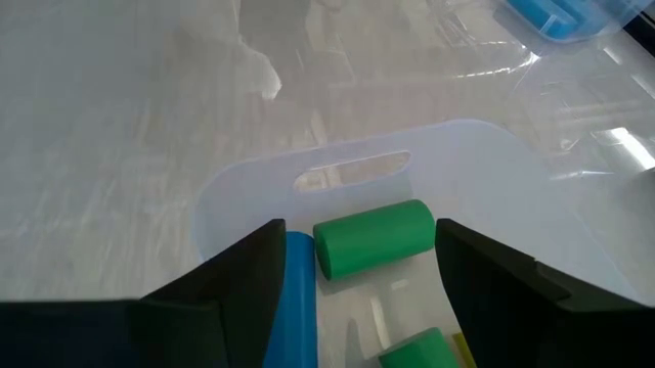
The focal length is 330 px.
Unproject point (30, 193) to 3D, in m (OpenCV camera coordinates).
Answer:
(-0.172, 0.006, 0.191)

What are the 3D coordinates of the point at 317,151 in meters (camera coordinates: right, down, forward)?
(-0.007, -0.022, 0.234)

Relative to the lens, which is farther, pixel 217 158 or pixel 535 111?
pixel 535 111

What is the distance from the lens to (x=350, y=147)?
240 millimetres

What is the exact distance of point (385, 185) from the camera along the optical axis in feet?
0.74

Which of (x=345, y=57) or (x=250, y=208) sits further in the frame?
(x=345, y=57)

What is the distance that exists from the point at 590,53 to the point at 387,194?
0.979ft

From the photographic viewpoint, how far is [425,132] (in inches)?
10.11

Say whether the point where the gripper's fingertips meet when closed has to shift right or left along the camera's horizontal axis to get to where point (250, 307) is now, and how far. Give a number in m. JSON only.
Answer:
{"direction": "left", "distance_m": 0.027}

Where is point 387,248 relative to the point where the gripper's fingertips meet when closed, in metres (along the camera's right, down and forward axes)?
(0.020, 0.015, 0.061)

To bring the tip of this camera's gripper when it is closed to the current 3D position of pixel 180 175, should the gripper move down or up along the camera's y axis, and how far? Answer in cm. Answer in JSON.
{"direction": "up", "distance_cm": 2.4}

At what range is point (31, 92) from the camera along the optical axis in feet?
0.75

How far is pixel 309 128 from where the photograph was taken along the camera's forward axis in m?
0.24

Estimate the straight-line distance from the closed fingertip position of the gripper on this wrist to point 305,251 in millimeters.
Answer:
56

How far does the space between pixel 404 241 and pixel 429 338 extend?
4.7 cm

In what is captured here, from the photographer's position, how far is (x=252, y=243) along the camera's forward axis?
8.4 cm

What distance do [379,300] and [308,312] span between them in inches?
2.09

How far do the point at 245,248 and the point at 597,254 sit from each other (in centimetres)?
24.6

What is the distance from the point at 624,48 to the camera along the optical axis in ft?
1.17

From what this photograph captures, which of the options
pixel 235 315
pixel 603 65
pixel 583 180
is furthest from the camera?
pixel 603 65

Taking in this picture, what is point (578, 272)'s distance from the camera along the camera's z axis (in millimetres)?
211

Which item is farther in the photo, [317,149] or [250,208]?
[317,149]

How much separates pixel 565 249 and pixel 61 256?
303 millimetres

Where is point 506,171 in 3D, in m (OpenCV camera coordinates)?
(0.133, -0.009, 0.247)

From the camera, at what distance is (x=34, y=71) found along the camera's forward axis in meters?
0.24

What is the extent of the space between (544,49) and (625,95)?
0.278 ft

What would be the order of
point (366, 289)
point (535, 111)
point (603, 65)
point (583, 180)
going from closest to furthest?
point (366, 289) → point (583, 180) → point (535, 111) → point (603, 65)
